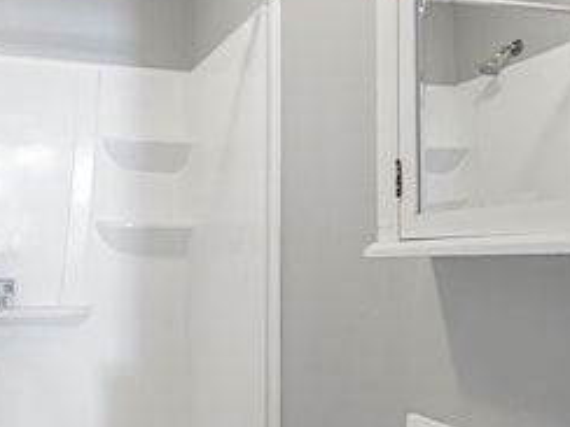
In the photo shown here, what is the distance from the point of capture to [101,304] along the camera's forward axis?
2.31m

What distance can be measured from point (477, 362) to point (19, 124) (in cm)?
186

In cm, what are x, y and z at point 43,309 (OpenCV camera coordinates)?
(-94, 37, 216)

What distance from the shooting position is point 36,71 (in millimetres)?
2241

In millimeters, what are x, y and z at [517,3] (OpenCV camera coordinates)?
(324, -300, 998)

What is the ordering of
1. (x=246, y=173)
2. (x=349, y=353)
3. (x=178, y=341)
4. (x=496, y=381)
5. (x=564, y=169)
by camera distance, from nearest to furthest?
(x=564, y=169) < (x=496, y=381) < (x=349, y=353) < (x=246, y=173) < (x=178, y=341)

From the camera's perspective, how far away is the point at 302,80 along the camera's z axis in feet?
5.47

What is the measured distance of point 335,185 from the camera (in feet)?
4.96

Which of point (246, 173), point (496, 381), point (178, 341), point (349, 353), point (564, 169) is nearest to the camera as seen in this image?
point (564, 169)

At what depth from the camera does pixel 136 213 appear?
242cm

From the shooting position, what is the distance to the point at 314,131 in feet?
5.26

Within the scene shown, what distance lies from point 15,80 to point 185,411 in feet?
4.89

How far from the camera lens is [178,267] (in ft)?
8.14

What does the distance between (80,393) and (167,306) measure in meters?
0.50

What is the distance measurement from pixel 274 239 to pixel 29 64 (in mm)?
1250

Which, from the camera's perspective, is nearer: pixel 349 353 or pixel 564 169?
pixel 564 169

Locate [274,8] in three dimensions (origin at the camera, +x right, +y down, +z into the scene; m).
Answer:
(-0.05, -0.58, 1.81)

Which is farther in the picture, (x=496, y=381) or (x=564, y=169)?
(x=496, y=381)

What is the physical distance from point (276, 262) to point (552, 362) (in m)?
0.90

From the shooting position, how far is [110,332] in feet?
7.60

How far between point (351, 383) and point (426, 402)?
0.83ft

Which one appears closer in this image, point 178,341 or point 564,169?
point 564,169

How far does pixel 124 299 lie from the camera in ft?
7.73
